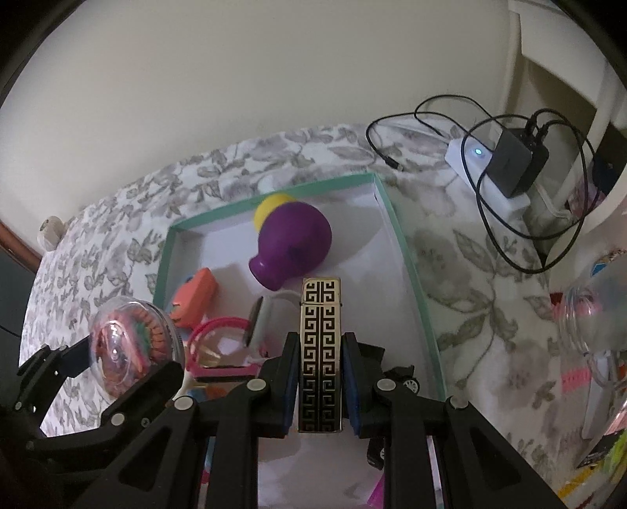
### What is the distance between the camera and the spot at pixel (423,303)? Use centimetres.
15.4

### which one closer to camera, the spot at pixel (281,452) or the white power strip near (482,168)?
spot at pixel (281,452)

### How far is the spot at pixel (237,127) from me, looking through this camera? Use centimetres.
34.1

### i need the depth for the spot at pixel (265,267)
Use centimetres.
17.8

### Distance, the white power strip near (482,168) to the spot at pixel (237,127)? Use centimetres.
37.4

